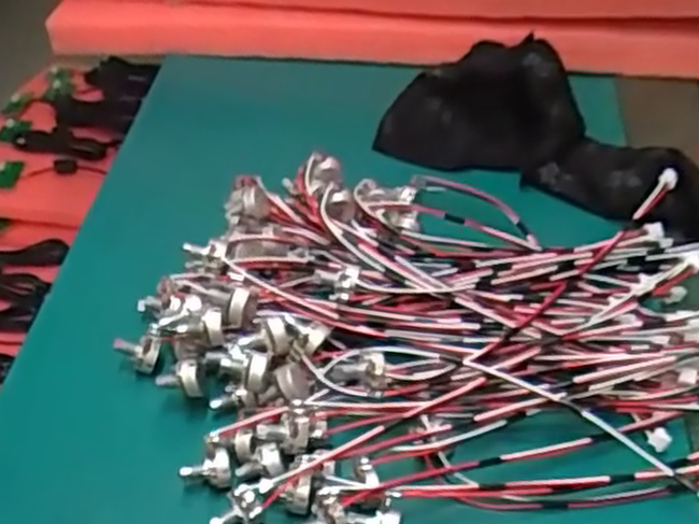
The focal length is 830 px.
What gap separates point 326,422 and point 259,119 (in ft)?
1.036

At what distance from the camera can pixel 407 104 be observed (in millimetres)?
502

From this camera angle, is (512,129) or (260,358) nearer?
(260,358)

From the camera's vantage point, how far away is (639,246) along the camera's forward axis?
1.368 ft

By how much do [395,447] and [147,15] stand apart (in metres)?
0.425

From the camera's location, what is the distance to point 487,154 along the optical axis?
0.506 m

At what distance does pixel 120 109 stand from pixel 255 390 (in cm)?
108.1

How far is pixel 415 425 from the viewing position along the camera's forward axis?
0.331m

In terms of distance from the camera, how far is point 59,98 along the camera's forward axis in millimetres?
1357

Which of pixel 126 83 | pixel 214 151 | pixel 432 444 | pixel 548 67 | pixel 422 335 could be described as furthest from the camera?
pixel 126 83

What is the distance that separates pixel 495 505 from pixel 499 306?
94mm

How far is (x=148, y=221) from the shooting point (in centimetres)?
55.7

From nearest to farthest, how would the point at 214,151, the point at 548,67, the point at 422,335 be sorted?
the point at 422,335 < the point at 548,67 < the point at 214,151

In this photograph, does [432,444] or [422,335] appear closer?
[432,444]

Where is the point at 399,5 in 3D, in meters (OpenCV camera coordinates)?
(0.029, -0.160, 0.578)

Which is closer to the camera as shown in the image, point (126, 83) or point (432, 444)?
point (432, 444)

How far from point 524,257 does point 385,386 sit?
10.6 cm

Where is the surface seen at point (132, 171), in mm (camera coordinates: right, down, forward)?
(-150, -60, 578)

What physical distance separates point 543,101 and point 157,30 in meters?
0.291

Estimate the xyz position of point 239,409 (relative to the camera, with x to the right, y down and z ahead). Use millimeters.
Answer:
(-48, 65, 355)

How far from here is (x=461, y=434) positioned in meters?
0.329

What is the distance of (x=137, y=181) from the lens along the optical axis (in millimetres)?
571

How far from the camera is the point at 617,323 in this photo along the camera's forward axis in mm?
375
